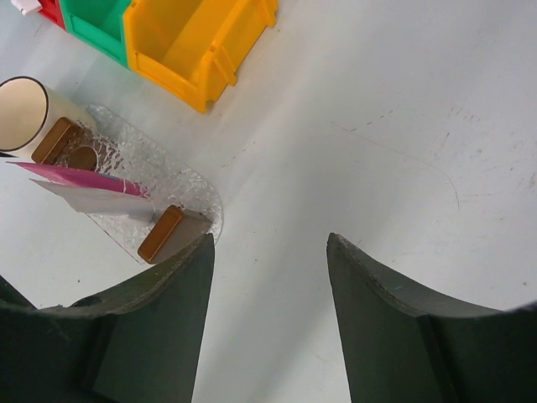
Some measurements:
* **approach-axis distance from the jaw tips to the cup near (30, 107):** 10.0 in
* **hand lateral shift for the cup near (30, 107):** 11.4 in left
